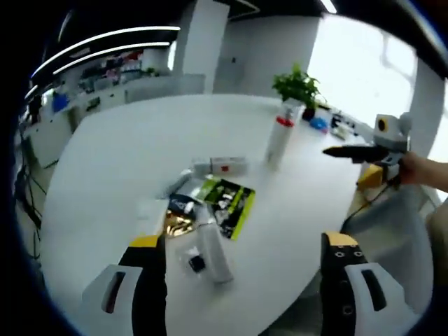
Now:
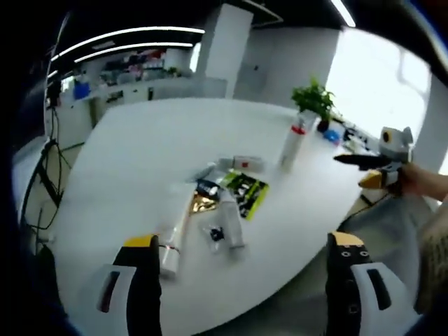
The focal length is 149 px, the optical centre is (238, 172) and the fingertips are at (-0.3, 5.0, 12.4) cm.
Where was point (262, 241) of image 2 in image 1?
[252, 265]
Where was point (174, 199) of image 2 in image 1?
[143, 222]
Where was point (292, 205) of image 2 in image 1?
[285, 212]
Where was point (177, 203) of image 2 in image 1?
[146, 227]
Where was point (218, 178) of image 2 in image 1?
[194, 188]
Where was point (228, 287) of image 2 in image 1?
[217, 324]
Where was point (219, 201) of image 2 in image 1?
[196, 221]
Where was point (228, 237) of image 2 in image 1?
[209, 271]
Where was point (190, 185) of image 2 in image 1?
[161, 203]
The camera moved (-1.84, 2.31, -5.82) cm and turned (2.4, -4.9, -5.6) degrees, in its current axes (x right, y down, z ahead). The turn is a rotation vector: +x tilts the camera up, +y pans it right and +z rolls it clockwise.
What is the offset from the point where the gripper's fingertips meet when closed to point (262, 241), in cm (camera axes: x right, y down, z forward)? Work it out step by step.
Same point in image 1: (252, 265)
Lens distortion: too large to triangulate
Estimated depth ≈ 23.4 cm
Right of the camera ≈ 4.2 cm
Down from the camera ≈ 12.0 cm
Offset = (right, down, depth) - fingertips = (4.2, 12.0, 23.4) - (-0.3, 5.0, 12.4) = (4.5, 7.0, 11.0) cm
Would closing now pinch that exact spot? no
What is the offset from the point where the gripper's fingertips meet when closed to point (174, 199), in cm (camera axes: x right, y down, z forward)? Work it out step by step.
Same point in image 1: (143, 222)
Lens distortion: too large to triangulate
Estimated depth ≈ 24.4 cm
Right of the camera ≈ -11.3 cm
Down from the camera ≈ 4.9 cm
Offset = (right, down, depth) - fingertips = (-11.3, 4.9, 24.4) - (-0.3, 5.0, 12.4) = (-11.0, -0.1, 12.0) cm
Would closing now pinch that exact spot? no
